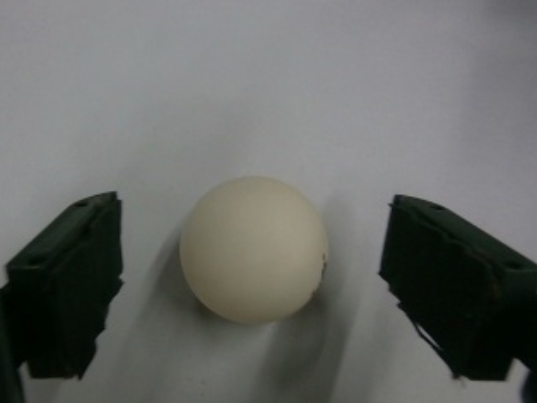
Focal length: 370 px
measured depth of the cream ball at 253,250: 8.5 cm
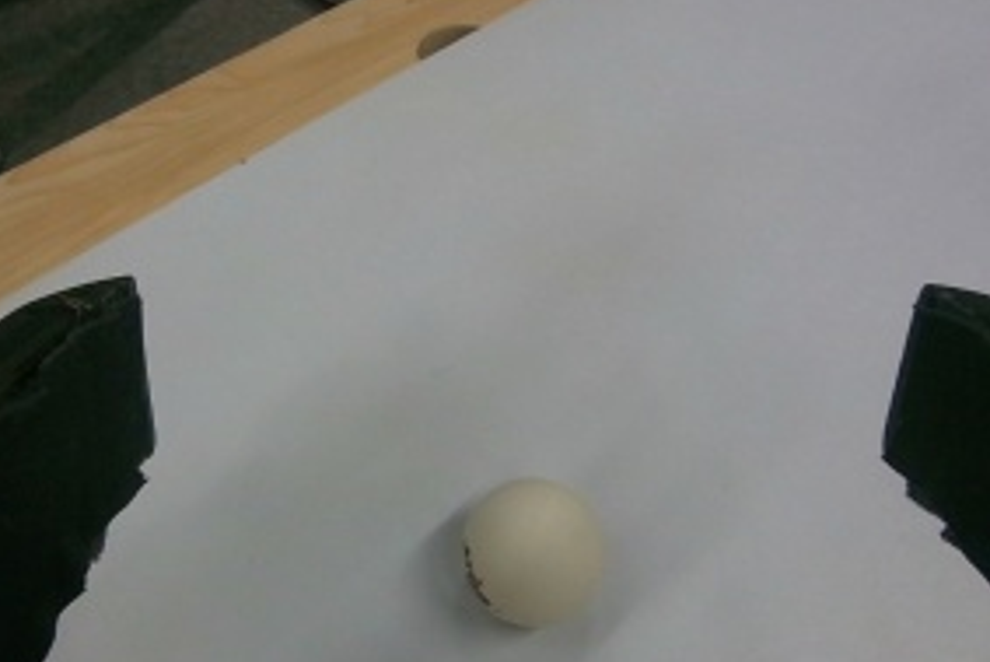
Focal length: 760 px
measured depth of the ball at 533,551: 19.9 cm
